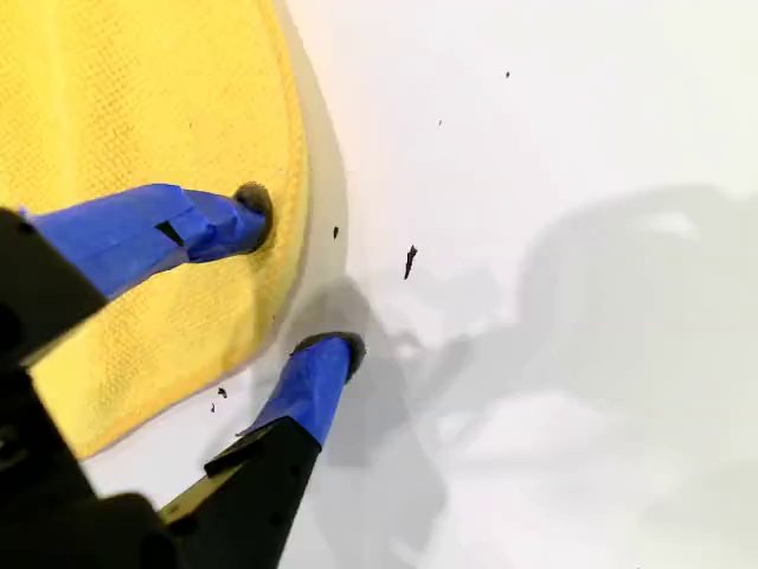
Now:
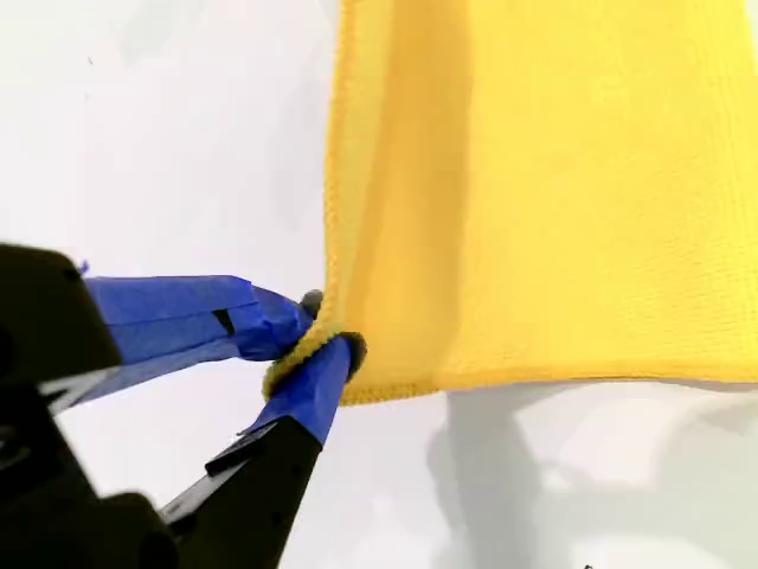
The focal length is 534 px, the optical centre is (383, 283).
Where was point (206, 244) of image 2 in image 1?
out of view
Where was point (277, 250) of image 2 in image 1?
out of view
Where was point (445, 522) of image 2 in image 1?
out of view
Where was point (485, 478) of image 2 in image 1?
out of view
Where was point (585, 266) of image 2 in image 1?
out of view
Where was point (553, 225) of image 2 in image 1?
out of view
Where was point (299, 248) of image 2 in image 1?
out of view
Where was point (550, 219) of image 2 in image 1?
out of view
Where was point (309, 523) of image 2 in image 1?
out of view
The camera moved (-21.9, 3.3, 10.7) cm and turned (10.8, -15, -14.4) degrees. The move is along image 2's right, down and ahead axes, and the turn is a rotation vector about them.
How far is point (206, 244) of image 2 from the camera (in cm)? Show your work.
Match in image 1: out of view, so can't triangulate
Depth by eye ≈ 34.5 cm
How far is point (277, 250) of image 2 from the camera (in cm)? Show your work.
Match in image 1: out of view, so can't triangulate
Depth by eye ≈ 30.1 cm
